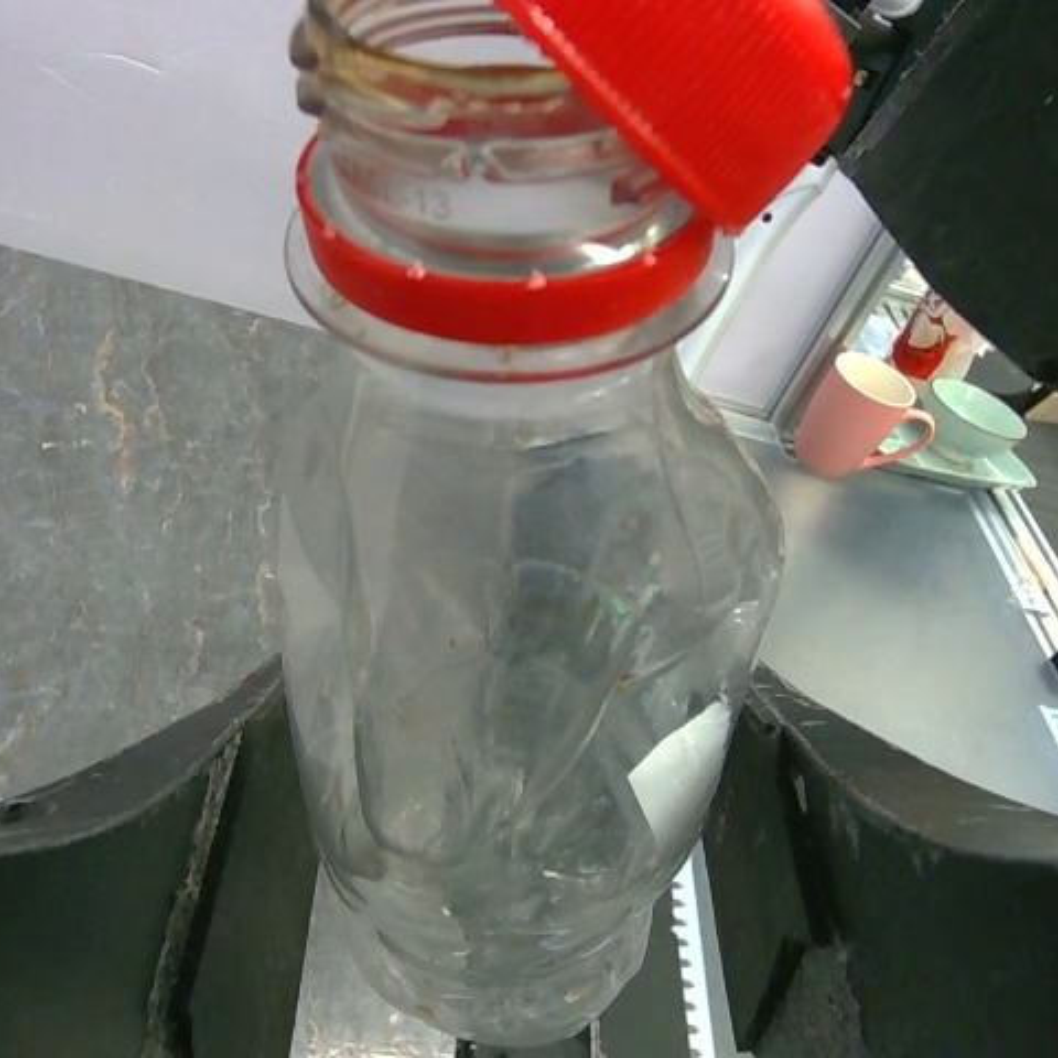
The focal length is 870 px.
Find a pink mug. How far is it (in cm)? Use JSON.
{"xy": [860, 397], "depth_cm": 79.4}
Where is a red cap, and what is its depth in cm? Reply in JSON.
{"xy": [724, 89], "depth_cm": 6.0}
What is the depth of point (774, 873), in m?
0.09
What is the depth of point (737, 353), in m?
0.86
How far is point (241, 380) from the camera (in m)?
0.71
